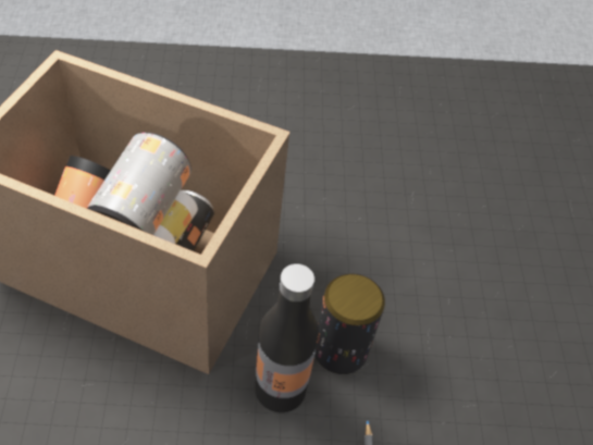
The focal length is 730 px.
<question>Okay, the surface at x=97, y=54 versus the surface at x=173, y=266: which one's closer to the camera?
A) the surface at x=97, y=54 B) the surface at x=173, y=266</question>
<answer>B</answer>
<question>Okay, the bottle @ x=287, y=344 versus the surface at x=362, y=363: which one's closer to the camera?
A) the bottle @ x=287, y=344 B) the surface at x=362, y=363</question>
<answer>A</answer>
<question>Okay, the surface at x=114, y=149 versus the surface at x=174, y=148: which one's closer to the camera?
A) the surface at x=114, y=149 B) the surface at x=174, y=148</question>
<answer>B</answer>
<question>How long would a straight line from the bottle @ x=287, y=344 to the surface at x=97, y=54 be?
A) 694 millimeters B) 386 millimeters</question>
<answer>A</answer>
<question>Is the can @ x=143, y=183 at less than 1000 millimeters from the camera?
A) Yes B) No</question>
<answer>A</answer>
